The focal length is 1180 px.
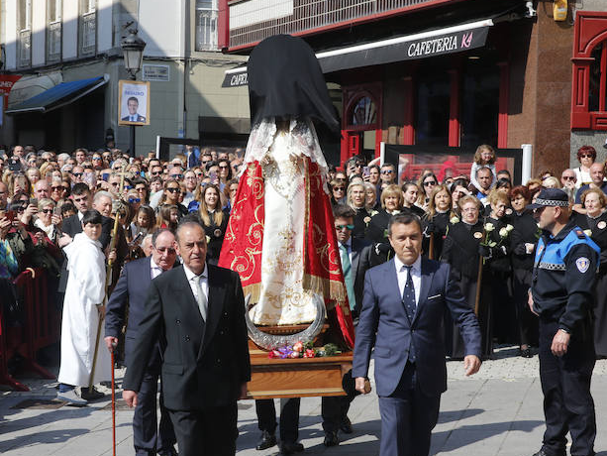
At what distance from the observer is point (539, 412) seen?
989cm

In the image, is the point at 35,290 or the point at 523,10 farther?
the point at 523,10

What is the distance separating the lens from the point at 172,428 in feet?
28.8

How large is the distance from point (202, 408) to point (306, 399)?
4.23 m

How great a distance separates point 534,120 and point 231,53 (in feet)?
35.6

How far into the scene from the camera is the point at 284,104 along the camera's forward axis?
8145 millimetres

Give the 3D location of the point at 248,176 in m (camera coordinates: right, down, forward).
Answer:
(-0.39, -0.36, 8.27)

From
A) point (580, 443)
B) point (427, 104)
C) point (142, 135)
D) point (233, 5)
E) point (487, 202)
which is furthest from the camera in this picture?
point (142, 135)

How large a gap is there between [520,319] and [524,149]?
4.26 meters

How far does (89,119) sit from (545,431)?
2789cm

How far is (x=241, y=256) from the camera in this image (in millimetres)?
8206

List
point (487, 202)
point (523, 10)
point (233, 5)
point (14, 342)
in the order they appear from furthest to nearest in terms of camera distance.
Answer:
1. point (233, 5)
2. point (523, 10)
3. point (487, 202)
4. point (14, 342)

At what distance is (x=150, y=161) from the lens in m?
19.6

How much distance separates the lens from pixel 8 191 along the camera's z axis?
15639 millimetres

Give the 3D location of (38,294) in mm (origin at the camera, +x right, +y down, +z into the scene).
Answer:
(-2866, 721, 12648)

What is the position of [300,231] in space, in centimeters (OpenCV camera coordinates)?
(-2, 2, 817)

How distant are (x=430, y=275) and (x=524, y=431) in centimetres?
264

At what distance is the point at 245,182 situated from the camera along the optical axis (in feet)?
27.2

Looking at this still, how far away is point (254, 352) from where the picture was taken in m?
7.99

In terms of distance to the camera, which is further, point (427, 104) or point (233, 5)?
point (233, 5)

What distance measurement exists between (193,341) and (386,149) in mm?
10577

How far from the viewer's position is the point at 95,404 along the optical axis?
10.7m

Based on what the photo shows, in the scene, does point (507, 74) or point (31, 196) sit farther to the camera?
point (507, 74)
